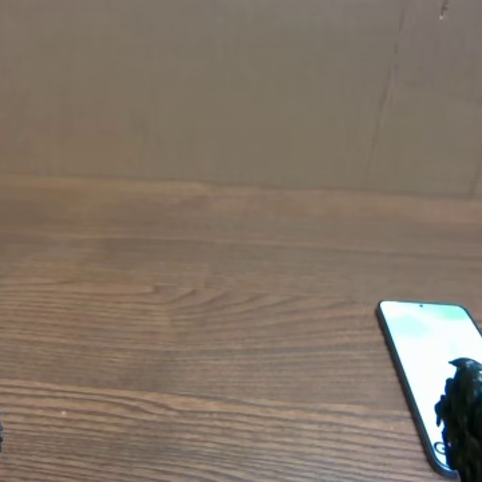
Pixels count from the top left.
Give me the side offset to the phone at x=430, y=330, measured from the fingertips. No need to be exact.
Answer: 18 centimetres to the right.
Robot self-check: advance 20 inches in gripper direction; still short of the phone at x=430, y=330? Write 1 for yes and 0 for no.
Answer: 0
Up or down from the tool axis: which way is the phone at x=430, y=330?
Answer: Down.
